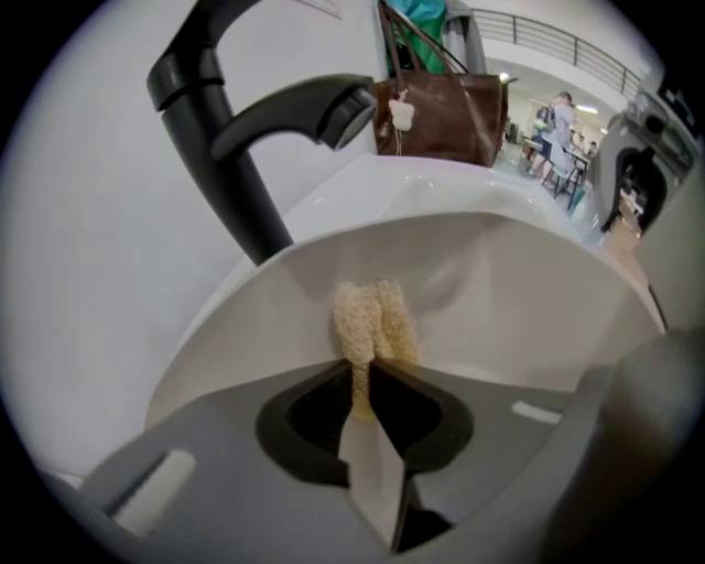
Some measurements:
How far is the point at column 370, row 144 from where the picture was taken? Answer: 0.379 meters
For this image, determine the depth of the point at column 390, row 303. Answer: 0.111 meters
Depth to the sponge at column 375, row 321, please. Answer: 0.108 meters
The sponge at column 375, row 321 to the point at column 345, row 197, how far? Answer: 0.202 meters
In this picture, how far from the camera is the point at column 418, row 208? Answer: 0.218 meters
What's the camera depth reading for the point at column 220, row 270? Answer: 0.164 meters
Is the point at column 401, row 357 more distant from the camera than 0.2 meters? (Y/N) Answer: N
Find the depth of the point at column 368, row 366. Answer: 0.099 meters
